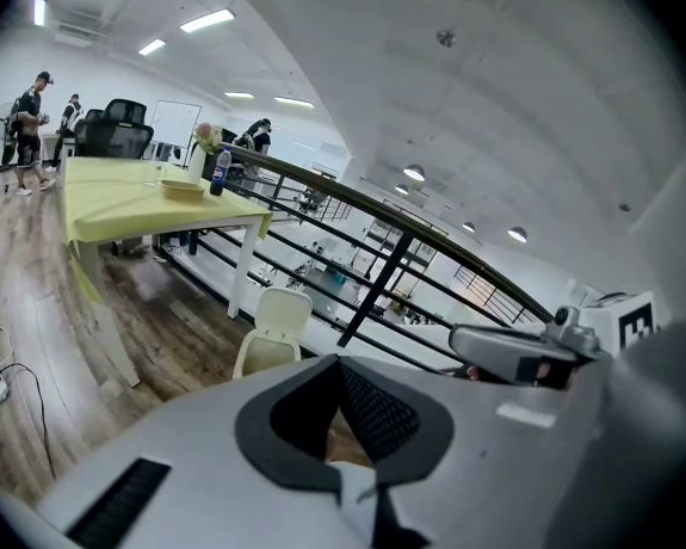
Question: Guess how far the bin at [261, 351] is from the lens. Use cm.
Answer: 69.7 cm

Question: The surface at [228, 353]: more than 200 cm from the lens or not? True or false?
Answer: False

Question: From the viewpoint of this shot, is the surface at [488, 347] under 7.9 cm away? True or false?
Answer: False

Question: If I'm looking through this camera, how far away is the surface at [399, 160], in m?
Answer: 4.668 m

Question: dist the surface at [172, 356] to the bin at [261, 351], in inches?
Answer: 21.1 in

